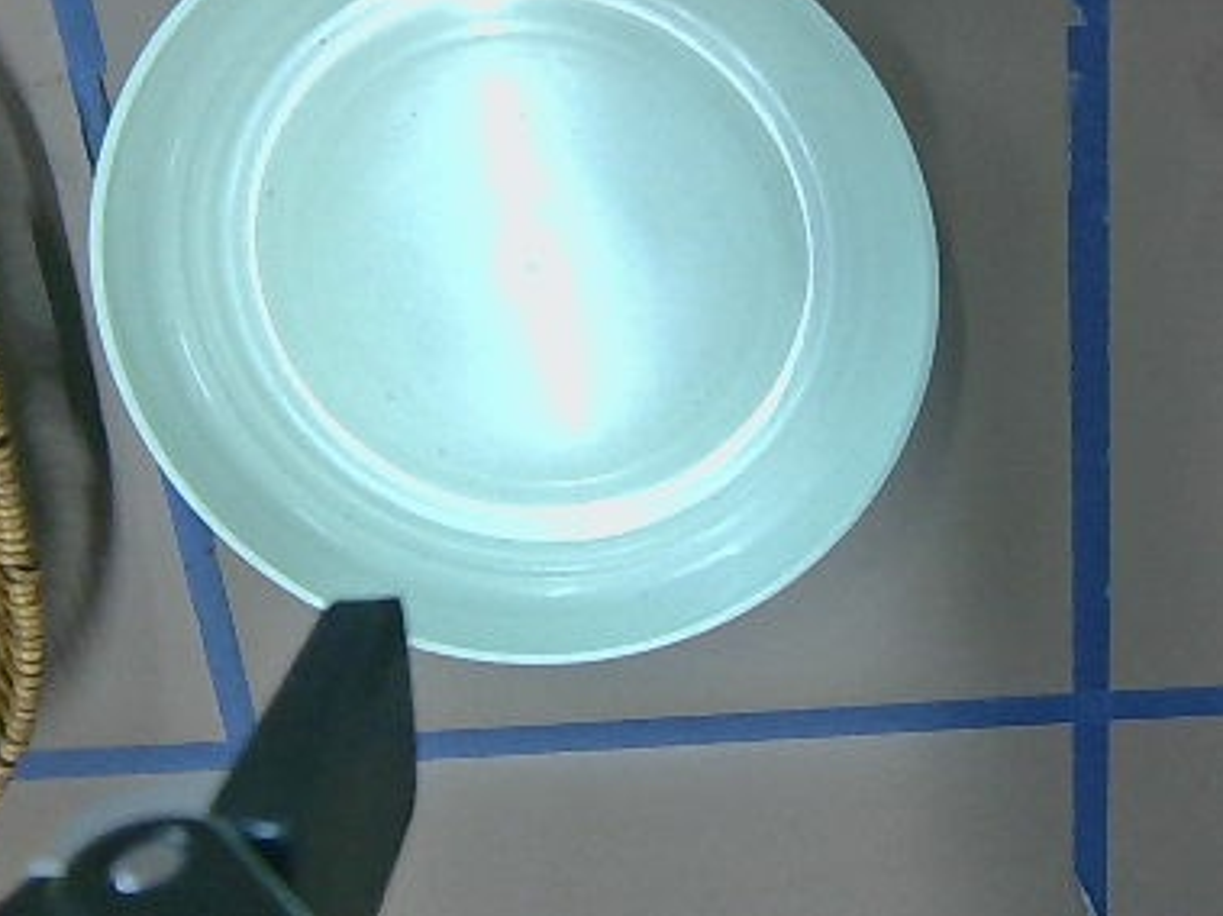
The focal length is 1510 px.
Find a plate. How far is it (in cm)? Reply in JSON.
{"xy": [514, 249], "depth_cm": 36.5}
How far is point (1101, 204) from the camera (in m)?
0.365
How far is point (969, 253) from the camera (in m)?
0.370
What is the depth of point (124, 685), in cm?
42.2
